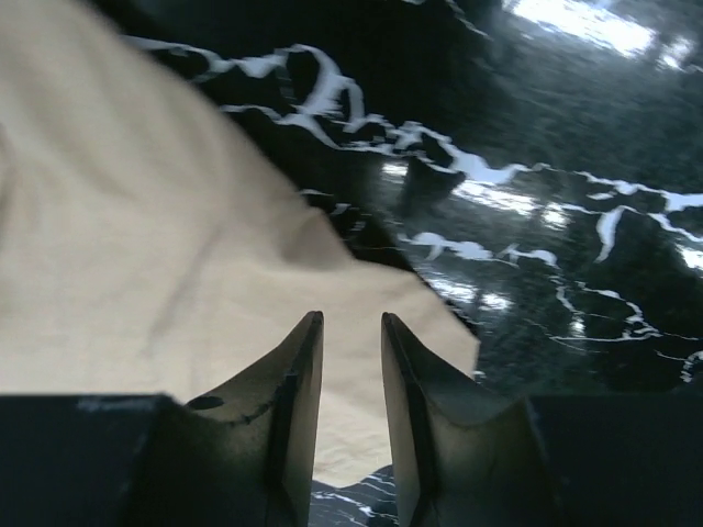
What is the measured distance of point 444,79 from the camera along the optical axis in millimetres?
123

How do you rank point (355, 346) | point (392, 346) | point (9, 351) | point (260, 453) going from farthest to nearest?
point (9, 351)
point (355, 346)
point (392, 346)
point (260, 453)

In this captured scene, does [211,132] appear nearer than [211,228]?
Yes

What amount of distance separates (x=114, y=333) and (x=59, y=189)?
0.092 m

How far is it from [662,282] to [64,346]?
0.303m

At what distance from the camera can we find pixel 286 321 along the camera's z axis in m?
0.203

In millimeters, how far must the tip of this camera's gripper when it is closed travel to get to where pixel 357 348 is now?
63

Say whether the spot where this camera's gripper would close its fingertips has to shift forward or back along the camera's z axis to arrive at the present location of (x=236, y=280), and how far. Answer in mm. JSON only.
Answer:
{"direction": "forward", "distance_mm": 40}

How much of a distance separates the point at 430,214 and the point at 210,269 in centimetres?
9.8

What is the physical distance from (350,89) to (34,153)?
0.126 m

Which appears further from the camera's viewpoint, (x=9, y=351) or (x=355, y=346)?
(x=9, y=351)

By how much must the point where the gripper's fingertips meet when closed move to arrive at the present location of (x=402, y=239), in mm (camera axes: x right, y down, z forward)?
(19, -30, 15)

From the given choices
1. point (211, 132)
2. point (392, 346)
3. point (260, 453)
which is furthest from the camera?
point (211, 132)

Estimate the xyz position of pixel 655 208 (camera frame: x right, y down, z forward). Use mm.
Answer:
(98, -20, 139)

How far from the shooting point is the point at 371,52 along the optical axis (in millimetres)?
121

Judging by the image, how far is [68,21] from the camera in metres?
0.128

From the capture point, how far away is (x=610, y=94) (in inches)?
4.70

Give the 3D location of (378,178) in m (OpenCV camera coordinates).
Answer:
(0.008, -0.031, 0.148)

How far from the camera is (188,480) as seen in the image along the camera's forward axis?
4.1 cm

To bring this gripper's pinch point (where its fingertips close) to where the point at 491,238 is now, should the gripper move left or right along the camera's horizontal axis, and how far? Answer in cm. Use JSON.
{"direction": "right", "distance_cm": 5.1}

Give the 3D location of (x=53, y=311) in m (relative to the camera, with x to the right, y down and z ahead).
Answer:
(-0.162, 0.023, 0.228)

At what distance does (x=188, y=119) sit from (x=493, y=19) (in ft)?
0.323

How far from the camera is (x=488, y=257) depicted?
0.535ft

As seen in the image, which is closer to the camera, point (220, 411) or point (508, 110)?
point (220, 411)

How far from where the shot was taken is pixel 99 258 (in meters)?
0.194

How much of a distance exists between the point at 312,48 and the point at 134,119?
0.068 metres

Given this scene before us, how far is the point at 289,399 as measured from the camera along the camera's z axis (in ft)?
0.261
